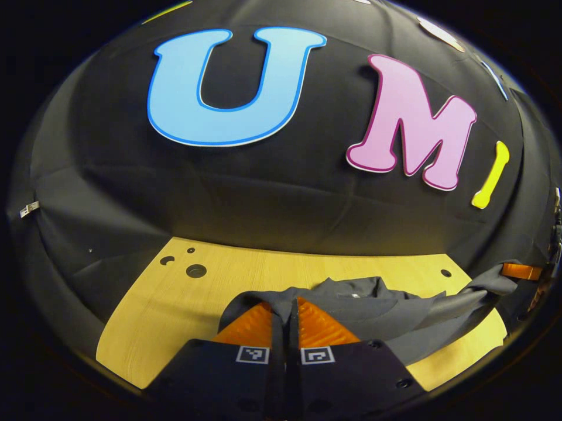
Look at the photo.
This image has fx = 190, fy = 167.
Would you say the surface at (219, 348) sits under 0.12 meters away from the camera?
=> yes
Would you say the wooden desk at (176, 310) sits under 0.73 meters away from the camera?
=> yes
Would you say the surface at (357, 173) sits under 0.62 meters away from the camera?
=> yes
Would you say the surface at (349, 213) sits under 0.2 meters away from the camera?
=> no
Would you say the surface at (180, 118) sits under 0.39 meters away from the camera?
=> yes
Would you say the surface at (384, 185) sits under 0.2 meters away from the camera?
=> no
